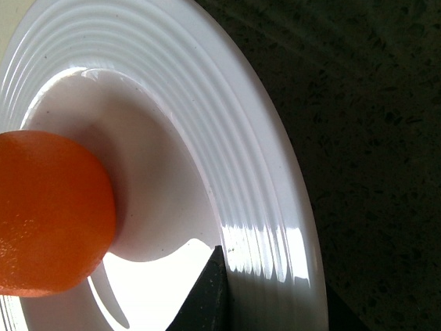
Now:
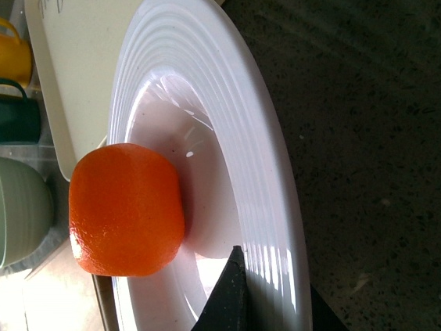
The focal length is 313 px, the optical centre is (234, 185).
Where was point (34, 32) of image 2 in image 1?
out of view
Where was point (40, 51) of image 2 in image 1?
out of view
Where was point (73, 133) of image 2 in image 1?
out of view
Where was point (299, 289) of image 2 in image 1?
on the gripper
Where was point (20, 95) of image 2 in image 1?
out of view
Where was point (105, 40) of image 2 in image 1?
out of view
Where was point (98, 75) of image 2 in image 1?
out of view
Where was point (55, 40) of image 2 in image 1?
out of view
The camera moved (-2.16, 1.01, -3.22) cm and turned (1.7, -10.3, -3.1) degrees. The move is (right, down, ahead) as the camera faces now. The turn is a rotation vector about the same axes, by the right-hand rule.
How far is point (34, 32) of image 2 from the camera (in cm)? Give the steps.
In image 1: out of view, so can't triangulate
Estimated depth ≈ 37.7 cm
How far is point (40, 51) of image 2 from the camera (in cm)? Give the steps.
In image 1: out of view, so can't triangulate
Estimated depth ≈ 37.0 cm
